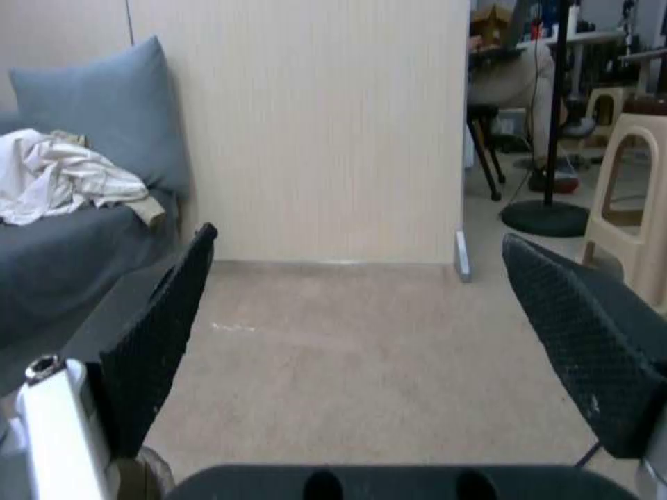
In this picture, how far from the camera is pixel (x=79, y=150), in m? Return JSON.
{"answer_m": 1.141}
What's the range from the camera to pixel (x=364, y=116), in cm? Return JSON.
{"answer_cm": 121.6}
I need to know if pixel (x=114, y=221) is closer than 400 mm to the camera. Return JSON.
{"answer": false}
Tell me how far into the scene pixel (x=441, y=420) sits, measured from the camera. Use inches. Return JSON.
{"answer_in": 27.3}
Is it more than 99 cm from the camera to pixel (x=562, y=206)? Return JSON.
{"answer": true}
